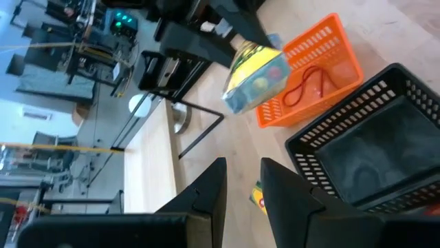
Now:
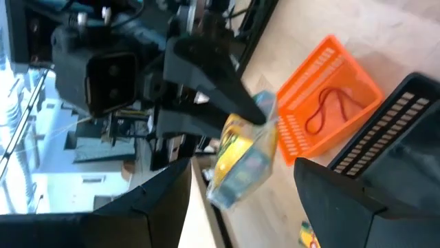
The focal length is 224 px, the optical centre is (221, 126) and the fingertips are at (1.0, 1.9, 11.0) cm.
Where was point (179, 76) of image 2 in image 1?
out of view
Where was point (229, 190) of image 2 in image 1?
[242, 95]
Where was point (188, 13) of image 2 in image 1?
out of view
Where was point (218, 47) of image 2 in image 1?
out of view
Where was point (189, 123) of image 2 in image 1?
[197, 44]
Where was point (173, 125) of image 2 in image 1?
[179, 42]
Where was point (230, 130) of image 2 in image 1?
[253, 45]
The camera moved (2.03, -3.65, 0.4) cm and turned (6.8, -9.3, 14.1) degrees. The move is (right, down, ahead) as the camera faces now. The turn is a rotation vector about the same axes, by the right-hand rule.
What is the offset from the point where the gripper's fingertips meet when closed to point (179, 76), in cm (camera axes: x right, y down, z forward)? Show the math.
Match in image 1: out of view, so can't triangulate
Depth by eye ≈ 15.4 cm
Right of the camera = (x − centre x) × depth ÷ focal length = (179 − 221) × 15.4 ÷ 224 = -2.9 cm
Down from the camera = (y − centre y) × depth ÷ focal length = (76 − 126) × 15.4 ÷ 224 = -3.4 cm
Offset = (right, down, depth) − fingertips = (-2.9, -3.4, 15.4) − (1.0, 1.9, 11.0) = (-3.9, -5.3, 4.4) cm
Between the fingers? no
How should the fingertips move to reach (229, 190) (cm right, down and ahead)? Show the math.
Match in image 1: (242, 95)
Lens distortion: small
Corrected for the turn = (242, 95) rotated by (-6.8, 9.3, -14.1) degrees = (274, 112)
Parallax in y = 112 − 190 = -78 px
Pixels from centre = 112 − 126 = -14 px
Depth = (focal length × move down − pixels from centre × move ahead) ÷ parallax = (224 × (-3.65) − (-14) × 0.4) ÷ (-78) = (-817.6 − (-5.6)) ÷ (-78) = -812 ÷ (-78) = 10.4 cm
Right of the camera = (x − centre x) × depth ÷ focal length = (229 − 221) × 10.4 ÷ 224 = 0.4 cm
Down from the camera = (y − centre y) × depth ÷ focal length = (190 − 126) × 10.4 ÷ 224 = 3.0 cm
Offset = (right, down, depth) − fingertips = (0.4, 3.0, 10.4) − (1.0, 1.9, 11.0) = (-0.6, 1.1, -0.6) cm
Between the fingers? yes
